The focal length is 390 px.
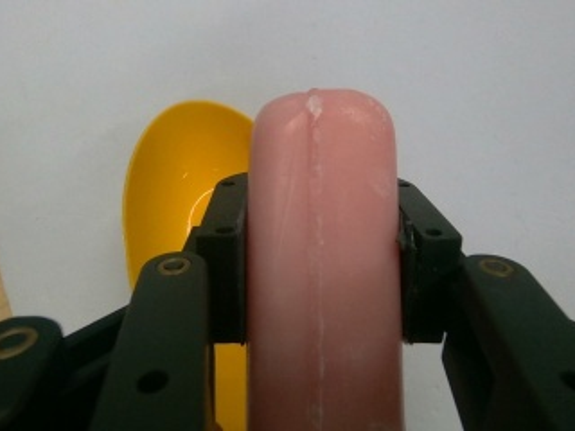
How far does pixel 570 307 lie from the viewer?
0.187 m

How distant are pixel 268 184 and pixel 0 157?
0.641 ft

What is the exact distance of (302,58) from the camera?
21.8 centimetres

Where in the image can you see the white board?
(491, 108)

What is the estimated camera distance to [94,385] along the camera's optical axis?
2.52 inches

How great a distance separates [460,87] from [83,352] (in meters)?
0.219

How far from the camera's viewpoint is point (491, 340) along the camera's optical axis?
60mm

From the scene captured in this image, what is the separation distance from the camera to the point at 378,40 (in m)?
0.221

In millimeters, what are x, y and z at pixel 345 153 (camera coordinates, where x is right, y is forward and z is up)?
(10, 65, 10)

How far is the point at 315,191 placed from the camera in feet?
0.210

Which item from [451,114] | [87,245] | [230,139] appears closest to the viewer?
[230,139]

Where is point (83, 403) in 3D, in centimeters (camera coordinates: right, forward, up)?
(-3.3, 6.3, -3.1)

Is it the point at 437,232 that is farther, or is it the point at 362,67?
the point at 362,67

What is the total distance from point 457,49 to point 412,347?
0.166 m

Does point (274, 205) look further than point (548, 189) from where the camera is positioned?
No

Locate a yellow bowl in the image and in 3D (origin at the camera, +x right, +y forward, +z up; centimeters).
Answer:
(176,193), at (-4.5, 15.9, 0.9)

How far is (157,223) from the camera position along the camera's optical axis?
0.499ft

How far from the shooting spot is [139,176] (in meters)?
0.145
